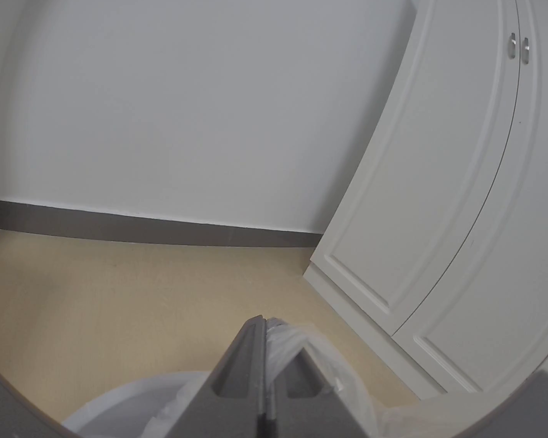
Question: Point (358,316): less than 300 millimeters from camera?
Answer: no

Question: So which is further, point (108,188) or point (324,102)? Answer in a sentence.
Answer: Point (324,102) sits farther back.

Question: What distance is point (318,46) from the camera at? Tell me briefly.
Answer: Depth: 548 millimeters.

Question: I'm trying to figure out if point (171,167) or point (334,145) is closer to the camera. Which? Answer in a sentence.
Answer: Point (171,167) is closest.

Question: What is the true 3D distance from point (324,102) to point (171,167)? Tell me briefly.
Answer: Estimated: 593 millimeters.

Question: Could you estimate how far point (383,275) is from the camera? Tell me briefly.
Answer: About 553 millimeters from the camera.

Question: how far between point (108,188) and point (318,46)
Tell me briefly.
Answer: Straight line: 803 millimeters.

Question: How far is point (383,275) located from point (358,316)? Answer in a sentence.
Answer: I get 169 millimeters.

